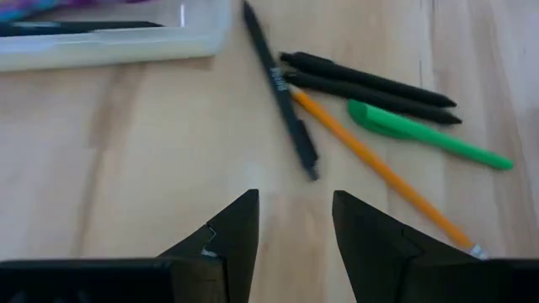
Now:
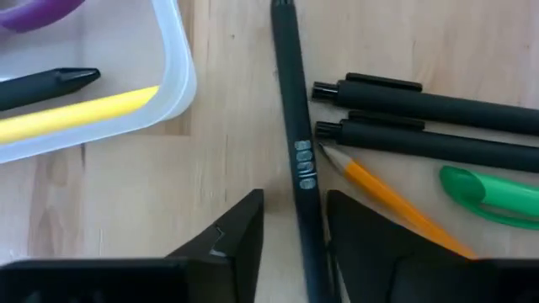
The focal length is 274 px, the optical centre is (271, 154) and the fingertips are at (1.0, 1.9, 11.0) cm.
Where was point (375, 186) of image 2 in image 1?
[313, 106]
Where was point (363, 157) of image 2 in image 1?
[307, 92]
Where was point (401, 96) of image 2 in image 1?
[325, 64]
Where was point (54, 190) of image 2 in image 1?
[118, 91]
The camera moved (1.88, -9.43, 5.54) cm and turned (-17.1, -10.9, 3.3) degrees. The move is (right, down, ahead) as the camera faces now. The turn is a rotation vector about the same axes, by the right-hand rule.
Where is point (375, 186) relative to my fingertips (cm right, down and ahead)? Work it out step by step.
Same point in image 1: (313, 106)
Lens distortion: small
Corrected for the turn = (313, 106) rotated by (17.1, 10.9, -3.3) degrees = (371, 4)
Shift in y = 4 - 186 = -182 px
Pixels from centre = 4 - 154 = -150 px
Depth = (focal length × move down - pixels from centre × move ahead) / shift = (274 × (-9.43) - (-150) × 5.54) / (-182) = (-2583.82 - (-831)) / (-182) = -1752.82 / (-182) = 9.6 cm
Right of the camera = (x - centre x) × depth / focal length = (375 - 271) × 9.6 / 274 = 3.6 cm
Down from the camera = (y - centre y) × depth / focal length = (186 - 154) × 9.6 / 274 = 1.1 cm
From the fingertips = (right, down, depth) - fingertips = (3.6, 1.1, 9.6) - (1.0, 1.9, 11.0) = (2.6, -0.8, -1.4) cm
Would closing now pinch that exact spot? maybe
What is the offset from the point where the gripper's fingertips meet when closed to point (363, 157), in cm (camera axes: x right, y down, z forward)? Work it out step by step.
Same point in image 1: (307, 92)
Lens distortion: small
Corrected for the turn = (307, 92) rotated by (17.1, 10.9, -3.3) degrees = (364, -13)
Shift in y = -13 - 157 = -170 px
Pixels from centre = -13 - 154 = -167 px
Depth = (focal length × move down - pixels from centre × move ahead) / shift = (274 × (-9.43) - (-167) × 5.54) / (-170) = (-2583.82 - (-925.18)) / (-170) = -1658.64 / (-170) = 9.8 cm
Right of the camera = (x - centre x) × depth / focal length = (363 - 271) × 9.8 / 274 = 3.3 cm
Down from the camera = (y - centre y) × depth / focal length = (157 - 154) × 9.8 / 274 = 0.1 cm
From the fingertips = (right, down, depth) - fingertips = (3.3, 0.1, 9.8) - (1.0, 1.9, 11.0) = (2.3, -1.8, -1.2) cm
Would closing now pinch that exact spot? no
